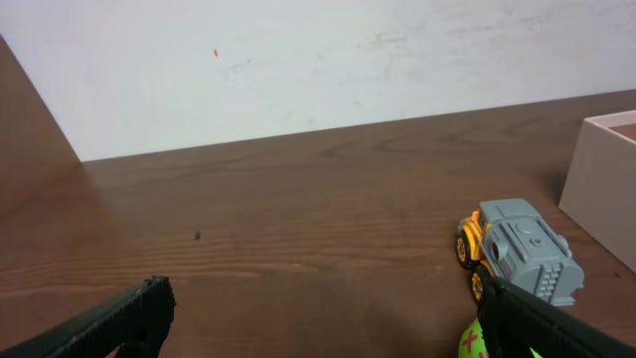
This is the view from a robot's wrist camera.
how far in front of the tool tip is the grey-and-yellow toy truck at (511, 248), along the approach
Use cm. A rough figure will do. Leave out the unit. 11
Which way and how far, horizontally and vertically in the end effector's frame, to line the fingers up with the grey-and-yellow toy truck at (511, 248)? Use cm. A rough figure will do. 14 right, then 7 down
